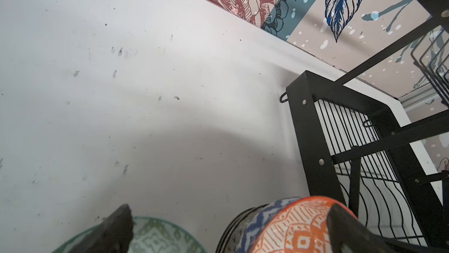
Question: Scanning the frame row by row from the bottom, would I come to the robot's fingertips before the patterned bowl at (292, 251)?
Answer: No.

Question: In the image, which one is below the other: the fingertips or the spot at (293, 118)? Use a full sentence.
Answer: In the image, the fingertips are below the spot at (293, 118).

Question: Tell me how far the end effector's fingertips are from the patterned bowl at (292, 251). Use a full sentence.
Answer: From the fingertips, the distance to the patterned bowl at (292, 251) comes to 7.0 cm.

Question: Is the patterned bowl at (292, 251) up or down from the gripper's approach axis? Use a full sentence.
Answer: To aim directly at the patterned bowl at (292, 251), the end effector must shift, in its own frame, down.

